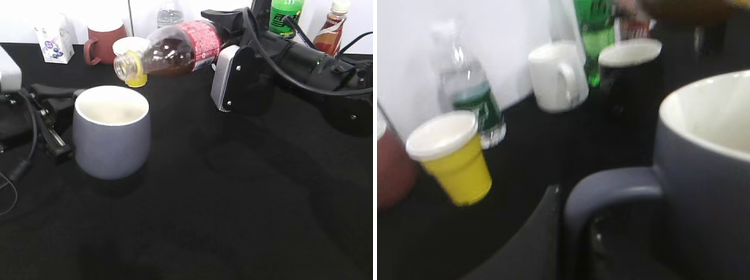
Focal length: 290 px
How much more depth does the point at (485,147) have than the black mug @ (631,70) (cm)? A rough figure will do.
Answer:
6
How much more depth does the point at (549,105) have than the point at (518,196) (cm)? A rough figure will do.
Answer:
15
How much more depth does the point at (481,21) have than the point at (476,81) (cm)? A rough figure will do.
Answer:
7
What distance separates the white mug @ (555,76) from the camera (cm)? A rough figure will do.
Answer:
42
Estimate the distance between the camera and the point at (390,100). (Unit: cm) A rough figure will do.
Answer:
39
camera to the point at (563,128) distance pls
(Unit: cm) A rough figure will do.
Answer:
40
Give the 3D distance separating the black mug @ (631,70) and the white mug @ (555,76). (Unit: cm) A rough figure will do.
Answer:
12
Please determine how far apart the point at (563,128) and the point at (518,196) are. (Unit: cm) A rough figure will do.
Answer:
13
